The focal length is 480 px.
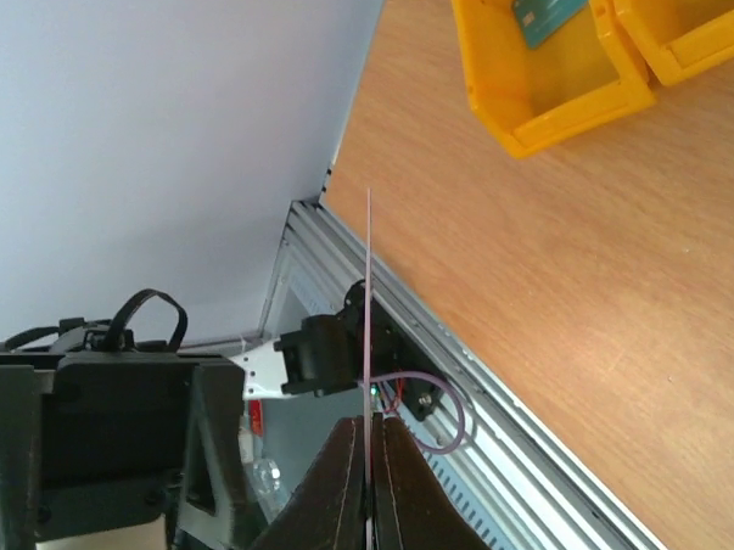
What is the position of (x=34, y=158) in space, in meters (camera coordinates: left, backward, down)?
(0.388, -0.551, -0.136)

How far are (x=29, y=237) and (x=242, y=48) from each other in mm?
362

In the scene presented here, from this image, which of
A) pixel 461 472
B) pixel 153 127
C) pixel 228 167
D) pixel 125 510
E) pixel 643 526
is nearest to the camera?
pixel 125 510

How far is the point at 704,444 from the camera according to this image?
13.60 inches

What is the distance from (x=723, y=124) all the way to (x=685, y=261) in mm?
96

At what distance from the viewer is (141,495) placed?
7.69 inches

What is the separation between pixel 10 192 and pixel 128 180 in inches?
5.08

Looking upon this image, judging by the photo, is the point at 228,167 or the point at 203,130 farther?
the point at 228,167

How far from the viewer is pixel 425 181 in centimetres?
55.5

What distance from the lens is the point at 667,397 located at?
363 millimetres

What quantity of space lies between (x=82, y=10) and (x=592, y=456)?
2.181 feet

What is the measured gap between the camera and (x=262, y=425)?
0.931m

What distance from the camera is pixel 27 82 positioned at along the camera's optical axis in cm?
50.4

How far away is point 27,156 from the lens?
1.786ft

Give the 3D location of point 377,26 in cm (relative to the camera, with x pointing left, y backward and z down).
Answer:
(-1.4, -60.7, -31.9)

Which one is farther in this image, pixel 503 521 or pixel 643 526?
pixel 503 521

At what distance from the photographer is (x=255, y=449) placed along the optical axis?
94.5 centimetres
